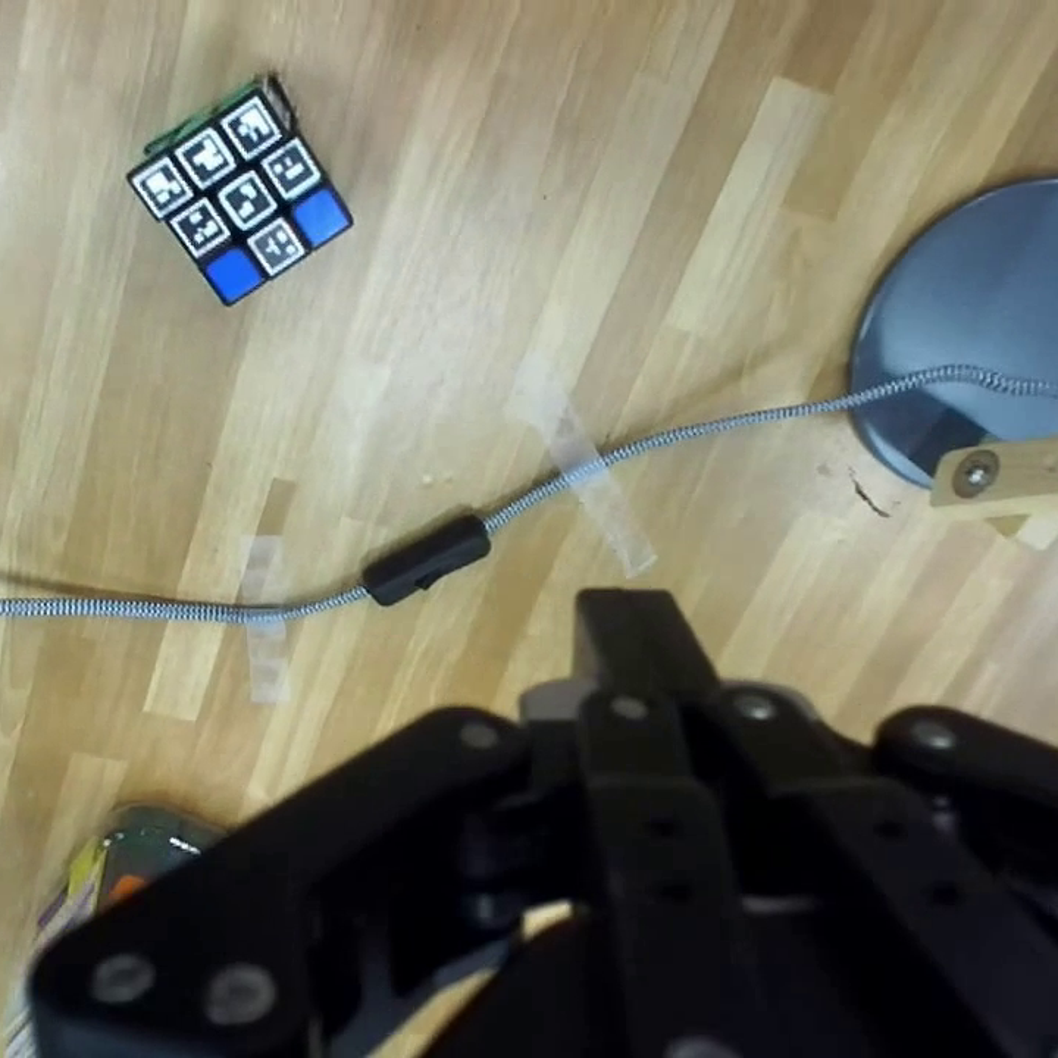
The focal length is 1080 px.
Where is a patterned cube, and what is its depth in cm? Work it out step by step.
Location: (232, 185)
Endpoints: (194, 117), (288, 267)
Size in pixels = sqrt((288 - 194)^2 + (267 - 117)^2) = 177 px
Actual size: about 5.6 cm
Depth = focal length * actual size / size in pixels = 1080 * 5.6 / 177 = 34.2 cm
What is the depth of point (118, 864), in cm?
49.7
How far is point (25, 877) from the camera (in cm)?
55.5
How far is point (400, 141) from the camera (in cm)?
41.2
